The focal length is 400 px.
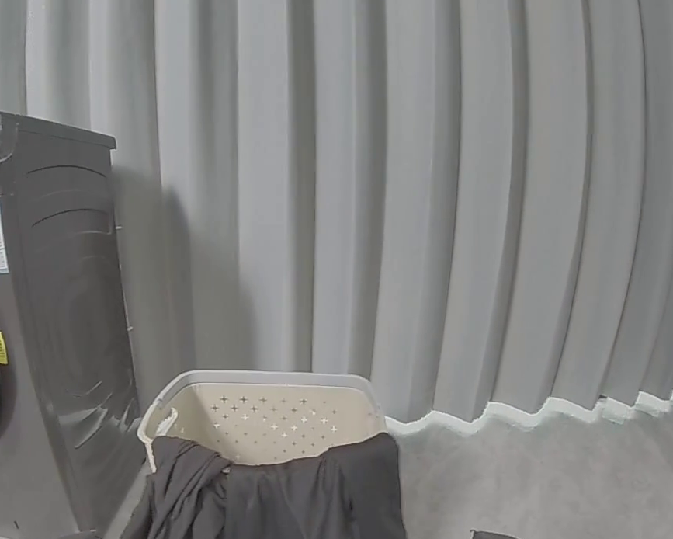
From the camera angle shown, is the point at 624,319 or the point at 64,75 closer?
the point at 64,75

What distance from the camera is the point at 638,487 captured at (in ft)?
2.898

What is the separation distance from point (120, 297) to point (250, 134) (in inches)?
20.95

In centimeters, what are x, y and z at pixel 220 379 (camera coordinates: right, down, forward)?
(-22.5, 21.4, 74.9)

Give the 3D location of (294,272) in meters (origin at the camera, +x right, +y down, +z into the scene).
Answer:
(-0.109, 0.008, 1.060)

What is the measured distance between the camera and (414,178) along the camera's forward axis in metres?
1.073

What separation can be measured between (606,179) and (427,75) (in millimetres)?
643

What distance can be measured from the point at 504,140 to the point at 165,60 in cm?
91.2

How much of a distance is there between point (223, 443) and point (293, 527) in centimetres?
33.0

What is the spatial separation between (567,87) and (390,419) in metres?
1.105

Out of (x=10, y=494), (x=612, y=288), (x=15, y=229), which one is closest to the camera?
(x=15, y=229)

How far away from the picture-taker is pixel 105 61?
888 millimetres

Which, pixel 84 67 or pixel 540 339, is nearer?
pixel 84 67

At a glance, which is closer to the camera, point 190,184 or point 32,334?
point 32,334

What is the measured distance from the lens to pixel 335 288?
1.100 metres

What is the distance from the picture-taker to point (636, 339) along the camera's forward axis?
124.0 cm

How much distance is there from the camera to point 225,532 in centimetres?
47.9

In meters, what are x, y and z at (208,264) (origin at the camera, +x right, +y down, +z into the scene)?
(-0.336, -0.018, 1.037)

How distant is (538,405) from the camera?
1230mm

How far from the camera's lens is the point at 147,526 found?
46.3cm

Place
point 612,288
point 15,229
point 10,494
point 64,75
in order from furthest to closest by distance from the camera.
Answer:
point 612,288
point 64,75
point 10,494
point 15,229

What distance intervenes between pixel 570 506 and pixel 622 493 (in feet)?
0.615

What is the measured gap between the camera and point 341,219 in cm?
106.3
